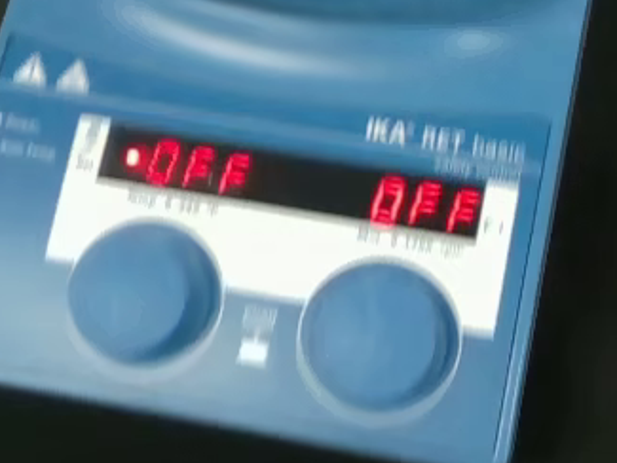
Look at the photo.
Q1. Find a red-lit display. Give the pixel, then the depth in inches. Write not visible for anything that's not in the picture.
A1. (291, 183), 11.9 inches

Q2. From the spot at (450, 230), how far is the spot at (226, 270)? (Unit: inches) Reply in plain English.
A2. Straight-line distance, the spot at (450, 230) to the spot at (226, 270): 2.3 inches.

